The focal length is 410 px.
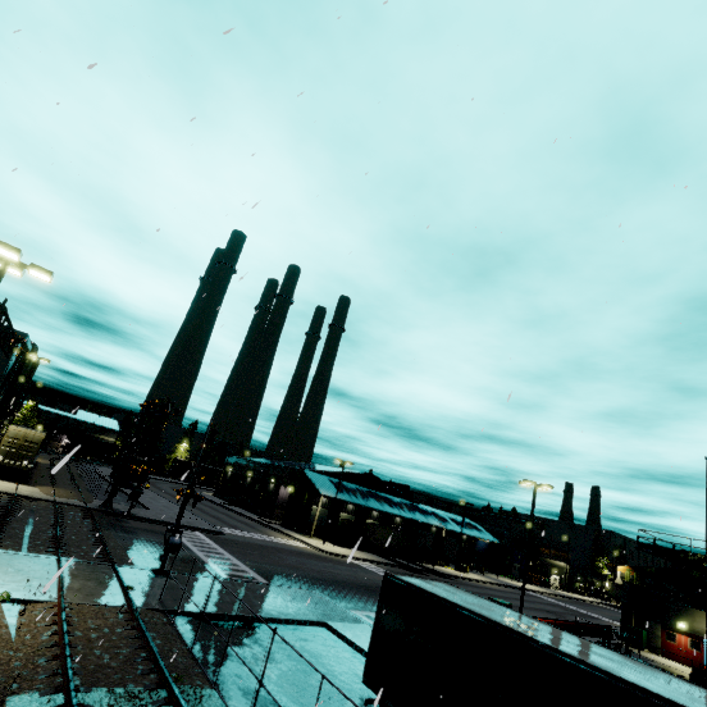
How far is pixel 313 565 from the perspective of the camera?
107ft

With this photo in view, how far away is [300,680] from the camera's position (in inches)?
492

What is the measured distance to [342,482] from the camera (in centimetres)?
5929

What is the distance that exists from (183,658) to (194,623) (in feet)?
11.1

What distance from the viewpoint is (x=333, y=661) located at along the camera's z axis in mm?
14716

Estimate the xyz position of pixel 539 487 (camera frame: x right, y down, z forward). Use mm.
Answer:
(13997, 10289, 30319)

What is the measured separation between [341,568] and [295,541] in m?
11.5

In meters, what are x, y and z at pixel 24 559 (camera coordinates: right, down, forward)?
(-12.78, 8.10, 15.45)

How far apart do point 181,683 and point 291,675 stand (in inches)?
176

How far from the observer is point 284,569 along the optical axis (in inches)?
1107

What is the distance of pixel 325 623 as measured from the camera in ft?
57.8

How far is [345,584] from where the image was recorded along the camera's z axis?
28.4 metres

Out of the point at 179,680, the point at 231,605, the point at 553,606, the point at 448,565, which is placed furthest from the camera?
the point at 448,565

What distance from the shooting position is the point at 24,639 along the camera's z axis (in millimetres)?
9924

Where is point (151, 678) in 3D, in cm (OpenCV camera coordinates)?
(-491, 796, 950)

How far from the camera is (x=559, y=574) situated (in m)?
76.7

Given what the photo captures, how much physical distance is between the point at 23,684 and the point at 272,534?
3960cm

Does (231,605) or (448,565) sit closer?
(231,605)

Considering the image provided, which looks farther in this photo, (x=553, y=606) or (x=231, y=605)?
(x=553, y=606)

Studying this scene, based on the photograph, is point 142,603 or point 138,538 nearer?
point 142,603

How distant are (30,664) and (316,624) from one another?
11.4 metres

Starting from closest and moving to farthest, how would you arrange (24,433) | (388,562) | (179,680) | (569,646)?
1. (569,646)
2. (179,680)
3. (24,433)
4. (388,562)

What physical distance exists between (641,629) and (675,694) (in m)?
38.4
